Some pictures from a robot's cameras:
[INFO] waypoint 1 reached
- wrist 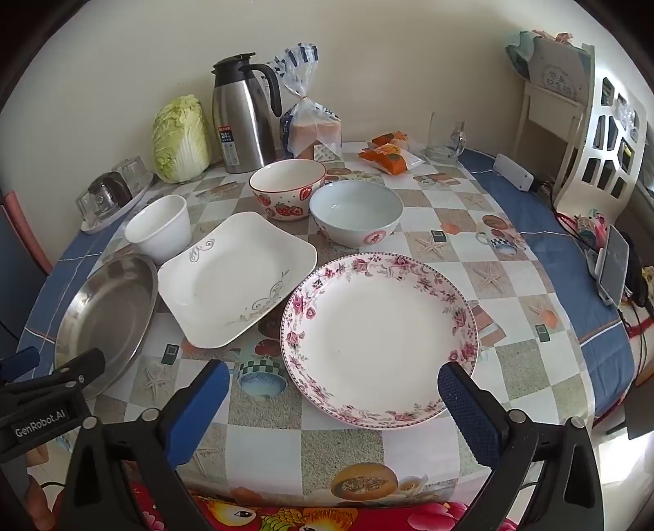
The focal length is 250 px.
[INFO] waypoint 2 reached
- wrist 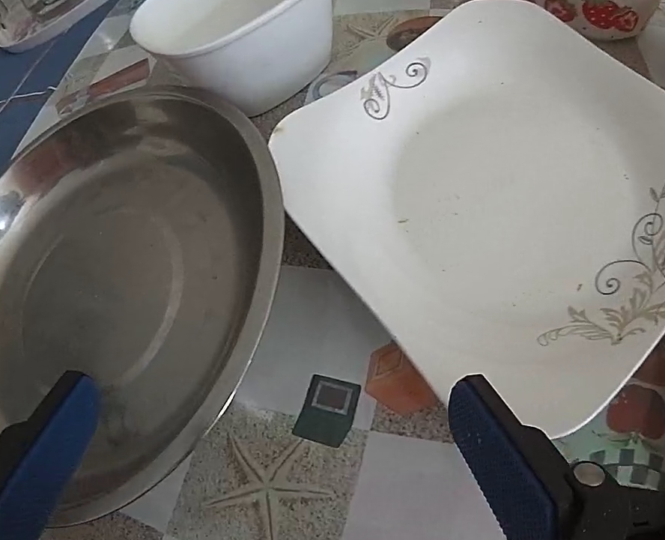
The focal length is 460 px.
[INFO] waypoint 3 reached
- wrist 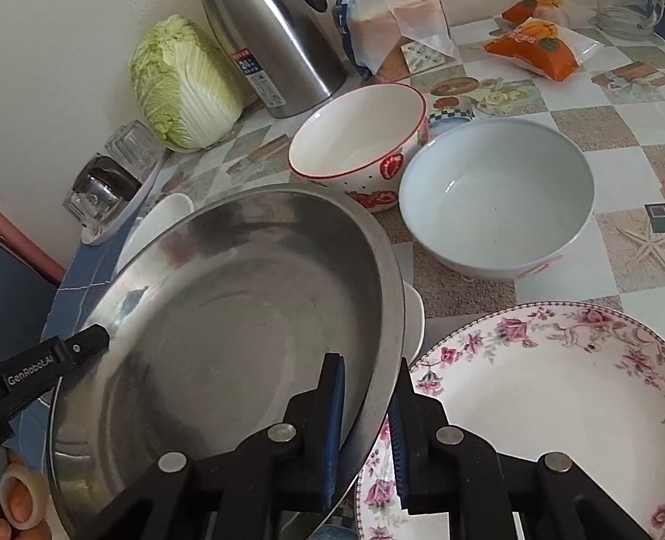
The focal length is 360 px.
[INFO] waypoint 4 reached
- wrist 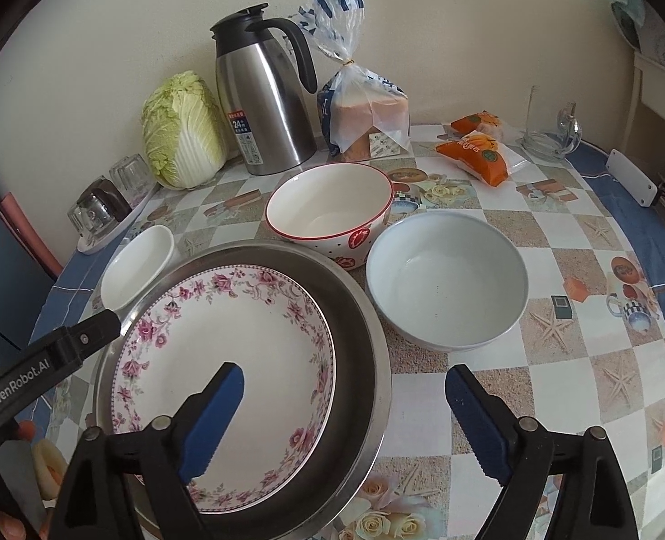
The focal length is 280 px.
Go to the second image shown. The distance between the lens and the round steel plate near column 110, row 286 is 21.6 cm.
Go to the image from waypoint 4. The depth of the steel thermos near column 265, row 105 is 34.4 cm.
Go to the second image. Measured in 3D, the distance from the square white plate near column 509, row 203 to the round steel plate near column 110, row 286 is 19.4 cm.
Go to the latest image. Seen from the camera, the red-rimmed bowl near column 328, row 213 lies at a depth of 31.2 cm.
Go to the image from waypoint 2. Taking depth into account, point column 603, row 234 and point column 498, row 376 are 7.8 cm apart.
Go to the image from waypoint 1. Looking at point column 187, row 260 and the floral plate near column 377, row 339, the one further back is point column 187, row 260.
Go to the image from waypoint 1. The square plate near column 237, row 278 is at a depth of 28.9 cm.
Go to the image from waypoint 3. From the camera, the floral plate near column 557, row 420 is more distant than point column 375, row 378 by 3.8 cm.
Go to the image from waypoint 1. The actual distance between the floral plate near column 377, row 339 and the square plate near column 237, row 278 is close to 17.8 cm.
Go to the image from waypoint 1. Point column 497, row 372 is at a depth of 20.5 cm.
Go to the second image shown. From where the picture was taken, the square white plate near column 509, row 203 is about 17.9 cm away.
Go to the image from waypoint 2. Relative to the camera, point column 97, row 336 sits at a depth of 20.4 cm.
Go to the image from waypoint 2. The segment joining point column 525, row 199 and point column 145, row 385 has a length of 18.1 cm.
